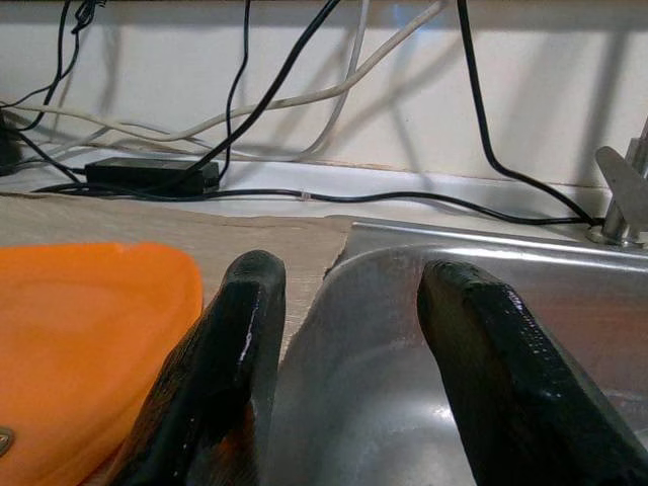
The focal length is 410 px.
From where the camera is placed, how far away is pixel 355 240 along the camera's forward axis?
0.329m

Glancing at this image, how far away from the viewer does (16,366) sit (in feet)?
0.511

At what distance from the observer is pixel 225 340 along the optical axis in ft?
0.214

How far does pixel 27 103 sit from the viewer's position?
1.647 feet

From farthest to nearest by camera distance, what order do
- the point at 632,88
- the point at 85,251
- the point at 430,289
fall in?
1. the point at 632,88
2. the point at 85,251
3. the point at 430,289

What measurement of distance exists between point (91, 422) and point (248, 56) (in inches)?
15.57

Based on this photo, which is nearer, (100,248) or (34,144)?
(100,248)

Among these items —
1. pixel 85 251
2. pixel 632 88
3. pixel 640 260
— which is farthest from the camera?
pixel 632 88

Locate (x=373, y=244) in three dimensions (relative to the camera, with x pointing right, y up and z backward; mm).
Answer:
(40, -4, -334)

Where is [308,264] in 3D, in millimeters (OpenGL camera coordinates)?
(-10, -17, -262)

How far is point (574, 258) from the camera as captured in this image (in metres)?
0.333

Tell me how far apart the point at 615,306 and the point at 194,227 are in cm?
35.4

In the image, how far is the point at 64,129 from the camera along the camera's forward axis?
0.501 meters

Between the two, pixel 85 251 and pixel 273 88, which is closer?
pixel 85 251

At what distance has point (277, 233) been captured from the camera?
0.322m

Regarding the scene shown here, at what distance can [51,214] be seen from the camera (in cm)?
34.9

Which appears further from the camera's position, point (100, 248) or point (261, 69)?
point (261, 69)

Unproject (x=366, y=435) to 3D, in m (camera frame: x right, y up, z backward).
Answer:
(0.036, -0.171, -0.350)

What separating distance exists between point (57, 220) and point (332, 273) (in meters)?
0.244

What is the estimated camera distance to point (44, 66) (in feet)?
1.602

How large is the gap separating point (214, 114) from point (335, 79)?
0.146 metres

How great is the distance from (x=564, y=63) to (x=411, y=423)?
0.362 m

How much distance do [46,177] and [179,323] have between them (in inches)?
15.76
